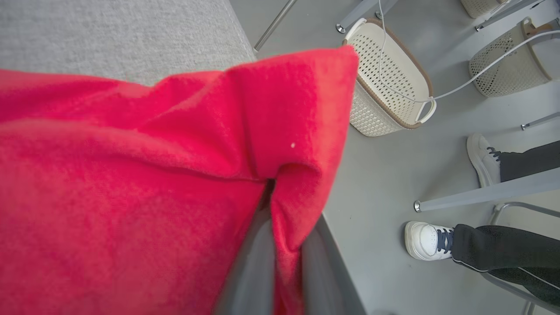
hey which is further back, the spot at column 387, row 227 or the spot at column 458, row 159
the spot at column 458, row 159
Which is further off, the spot at column 384, row 280 or the spot at column 417, row 85?
the spot at column 417, row 85
How do the spot at column 424, row 238 and the spot at column 491, row 134 compare, which is closer to the camera?
the spot at column 424, row 238
How far is the spot at column 366, row 118 from where the picture was taken?
63.0 centimetres
Taking depth into account, what's the distance between the spot at column 424, row 238 and the spot at column 366, row 118?
38.8 centimetres
